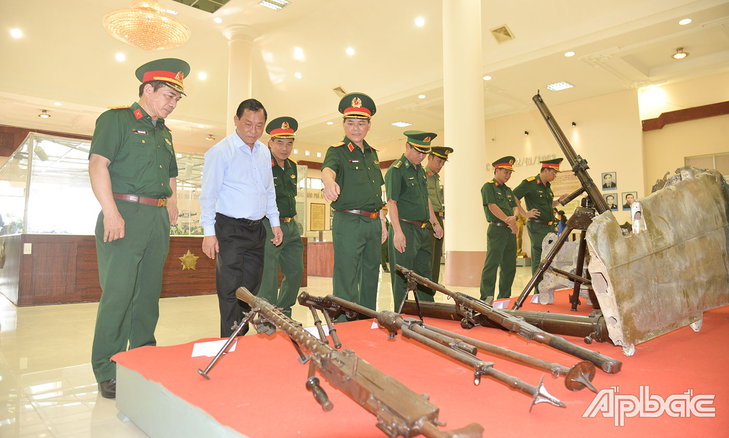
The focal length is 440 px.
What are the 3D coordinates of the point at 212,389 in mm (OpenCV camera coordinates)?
(-590, 659, 1689)

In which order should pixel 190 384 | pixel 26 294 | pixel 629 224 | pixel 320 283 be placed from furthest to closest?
pixel 320 283
pixel 26 294
pixel 629 224
pixel 190 384

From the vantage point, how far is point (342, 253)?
3.14 metres

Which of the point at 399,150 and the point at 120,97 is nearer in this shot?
the point at 120,97

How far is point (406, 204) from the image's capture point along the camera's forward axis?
12.4 feet

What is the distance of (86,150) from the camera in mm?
6008

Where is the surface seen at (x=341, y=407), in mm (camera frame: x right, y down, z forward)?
(-78, 648, 1502)

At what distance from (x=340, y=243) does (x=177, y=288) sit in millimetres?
3886

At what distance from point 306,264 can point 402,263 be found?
154 inches

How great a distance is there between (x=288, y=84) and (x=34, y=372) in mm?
11651

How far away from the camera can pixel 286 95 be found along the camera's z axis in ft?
44.9

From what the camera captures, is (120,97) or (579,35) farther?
(120,97)

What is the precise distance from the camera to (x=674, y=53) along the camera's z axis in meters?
9.89

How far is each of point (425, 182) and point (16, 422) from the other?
3.21m

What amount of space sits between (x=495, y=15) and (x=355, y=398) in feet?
31.1

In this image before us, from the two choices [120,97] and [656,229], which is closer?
[656,229]

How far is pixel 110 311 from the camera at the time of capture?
2195 millimetres

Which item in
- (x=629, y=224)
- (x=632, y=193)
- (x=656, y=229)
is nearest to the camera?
(x=656, y=229)

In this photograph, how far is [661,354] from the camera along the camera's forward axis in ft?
6.95

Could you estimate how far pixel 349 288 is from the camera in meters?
3.12

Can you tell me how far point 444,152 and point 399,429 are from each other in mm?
3877

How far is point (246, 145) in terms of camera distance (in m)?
2.78

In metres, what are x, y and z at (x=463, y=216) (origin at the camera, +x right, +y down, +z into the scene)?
(1.53, -0.04, 6.71)
